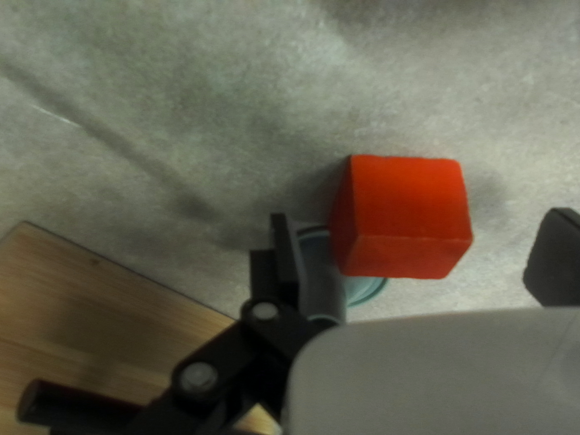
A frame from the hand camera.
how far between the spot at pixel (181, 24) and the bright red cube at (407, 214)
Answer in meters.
~0.091 m
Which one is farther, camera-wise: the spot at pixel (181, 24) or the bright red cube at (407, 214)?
The bright red cube at (407, 214)
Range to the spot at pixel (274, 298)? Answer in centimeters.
~11.2 cm
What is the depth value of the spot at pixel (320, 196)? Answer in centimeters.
~17.3 cm
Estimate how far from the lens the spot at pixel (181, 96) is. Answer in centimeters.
~13.5 cm
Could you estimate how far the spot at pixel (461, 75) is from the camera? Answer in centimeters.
~13.3 cm
